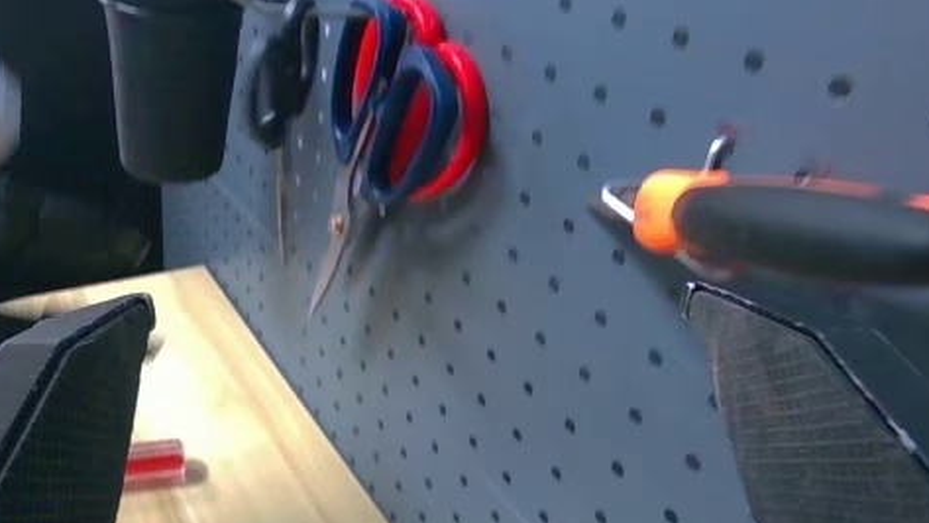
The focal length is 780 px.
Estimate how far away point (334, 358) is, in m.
0.472
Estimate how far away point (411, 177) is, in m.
0.316
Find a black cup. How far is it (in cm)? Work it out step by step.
Pixel: (173, 34)
Endpoints: (112, 64), (235, 73)
Apparent size = √((235 − 112)² + (73 − 64)²) = 123 px
True size ≈ 6.9 cm
Distance from the camera = focal length × true size ÷ apparent size = 780 × 6.9 ÷ 123 = 43.8 cm
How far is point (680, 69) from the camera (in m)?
0.227
